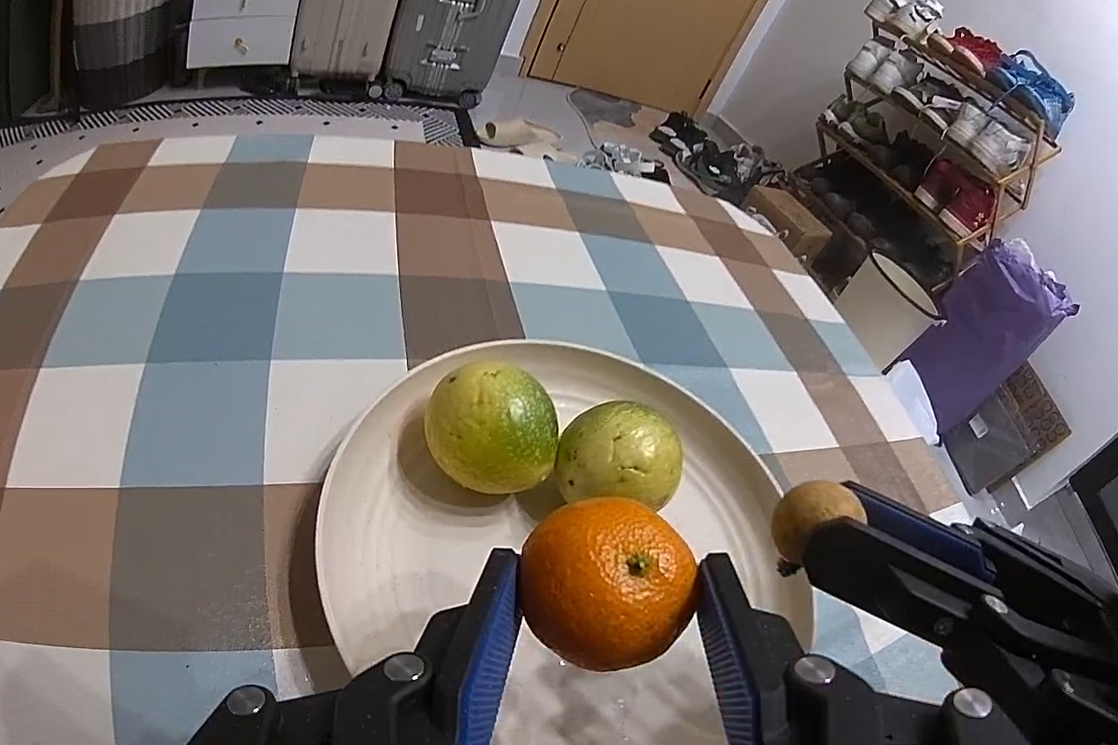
range to the orange at pixel (x=607, y=574): 0.111m.
camera-to-small brown fruit at pixel (x=812, y=503) distance: 0.134m.
object width the orange at pixel (x=607, y=574): 0.040m.
the shoe rack at pixel (x=1013, y=188) z-depth: 1.139m.
